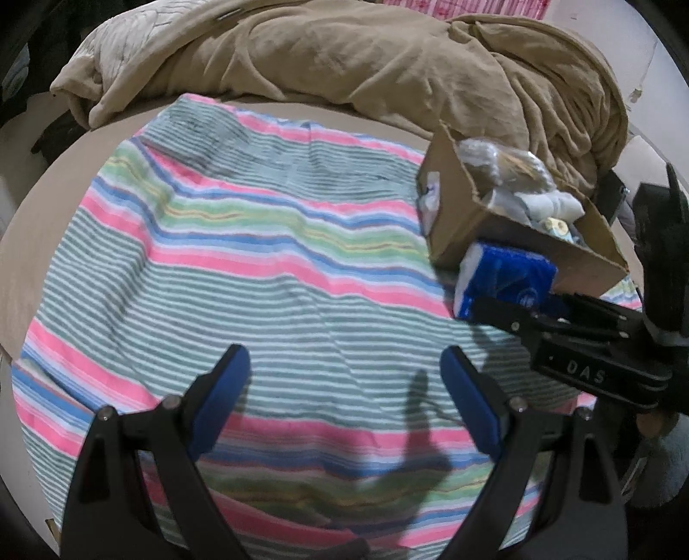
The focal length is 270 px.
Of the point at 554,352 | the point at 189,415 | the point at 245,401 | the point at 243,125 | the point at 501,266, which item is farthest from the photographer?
the point at 243,125

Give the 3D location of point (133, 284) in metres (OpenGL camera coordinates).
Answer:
(-0.126, -0.003, -0.123)

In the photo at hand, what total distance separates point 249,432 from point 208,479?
3.4 centimetres

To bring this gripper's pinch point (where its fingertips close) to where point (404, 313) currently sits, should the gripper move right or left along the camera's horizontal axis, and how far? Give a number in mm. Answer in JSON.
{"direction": "right", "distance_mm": 38}

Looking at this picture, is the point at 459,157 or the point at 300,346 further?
the point at 459,157

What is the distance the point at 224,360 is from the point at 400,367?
0.091 metres

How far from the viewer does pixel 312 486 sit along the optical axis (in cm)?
9.1

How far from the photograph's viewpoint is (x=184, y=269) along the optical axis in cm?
14.6

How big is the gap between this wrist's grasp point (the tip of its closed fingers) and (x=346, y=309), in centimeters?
2.8

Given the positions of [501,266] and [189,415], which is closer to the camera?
[189,415]

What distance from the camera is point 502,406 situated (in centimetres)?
6.7

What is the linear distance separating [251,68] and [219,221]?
297 mm

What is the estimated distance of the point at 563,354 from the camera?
82mm

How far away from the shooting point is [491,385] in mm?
78

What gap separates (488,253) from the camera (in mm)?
141

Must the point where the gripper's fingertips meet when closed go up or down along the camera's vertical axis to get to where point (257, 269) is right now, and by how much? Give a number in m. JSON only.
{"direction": "up", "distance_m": 0.041}

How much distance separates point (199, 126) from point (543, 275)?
299mm

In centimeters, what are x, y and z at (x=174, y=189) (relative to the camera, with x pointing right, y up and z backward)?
(-14.0, 7.4, -17.9)

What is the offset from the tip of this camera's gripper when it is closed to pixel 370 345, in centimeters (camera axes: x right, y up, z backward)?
(1.6, -0.2, -1.2)

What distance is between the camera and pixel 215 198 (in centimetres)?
18.7

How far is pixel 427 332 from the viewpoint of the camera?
6.07 inches

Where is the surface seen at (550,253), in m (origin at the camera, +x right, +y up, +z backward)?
(0.154, 0.018, -0.151)

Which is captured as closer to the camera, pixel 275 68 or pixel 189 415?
pixel 189 415

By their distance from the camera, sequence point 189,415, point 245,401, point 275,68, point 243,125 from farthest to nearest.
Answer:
point 275,68, point 243,125, point 245,401, point 189,415

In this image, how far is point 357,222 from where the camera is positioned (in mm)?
206

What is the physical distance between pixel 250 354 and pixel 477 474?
16.6 cm

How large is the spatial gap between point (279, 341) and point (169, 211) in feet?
0.451
